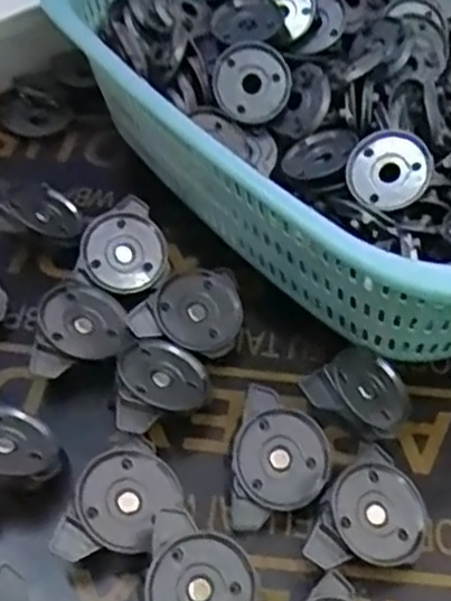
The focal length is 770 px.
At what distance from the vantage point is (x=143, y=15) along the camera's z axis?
477mm

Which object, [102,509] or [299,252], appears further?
[299,252]

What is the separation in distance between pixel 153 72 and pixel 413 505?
280mm

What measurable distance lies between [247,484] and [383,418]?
0.240 feet

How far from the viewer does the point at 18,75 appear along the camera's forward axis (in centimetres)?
55.1

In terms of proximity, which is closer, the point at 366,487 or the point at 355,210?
the point at 366,487

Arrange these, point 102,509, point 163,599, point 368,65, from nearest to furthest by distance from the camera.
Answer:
point 163,599 → point 102,509 → point 368,65

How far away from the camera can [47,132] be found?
52.1 cm

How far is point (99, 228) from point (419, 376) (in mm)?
182

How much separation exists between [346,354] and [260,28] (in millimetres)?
217

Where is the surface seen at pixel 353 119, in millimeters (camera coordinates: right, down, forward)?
(71, -98, 430)

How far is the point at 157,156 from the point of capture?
42.1 centimetres

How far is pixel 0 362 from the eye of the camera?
38.5cm

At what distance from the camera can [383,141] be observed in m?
0.399

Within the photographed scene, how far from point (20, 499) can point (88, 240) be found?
14.4 centimetres

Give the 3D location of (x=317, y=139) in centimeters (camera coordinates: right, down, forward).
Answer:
(5.2, -8.9, 43.9)

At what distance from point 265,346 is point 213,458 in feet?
0.232

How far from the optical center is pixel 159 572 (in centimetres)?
27.9

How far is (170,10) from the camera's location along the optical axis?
47.4 centimetres

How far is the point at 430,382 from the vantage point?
0.374 m

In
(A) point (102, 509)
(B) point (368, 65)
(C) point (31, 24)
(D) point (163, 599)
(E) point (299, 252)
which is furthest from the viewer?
(C) point (31, 24)

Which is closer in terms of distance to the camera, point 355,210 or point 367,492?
point 367,492

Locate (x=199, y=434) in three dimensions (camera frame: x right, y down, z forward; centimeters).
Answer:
(-1.2, 6.3, 35.8)
